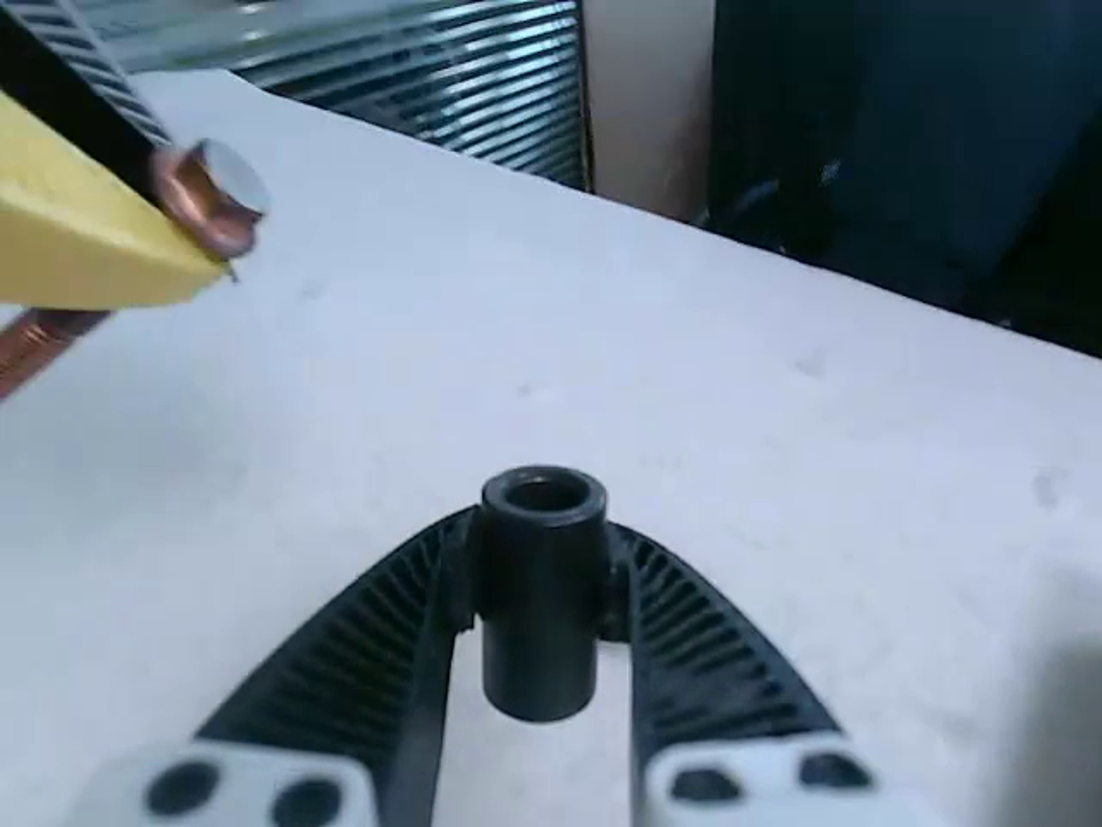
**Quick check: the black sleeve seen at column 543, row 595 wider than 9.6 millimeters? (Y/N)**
Y.

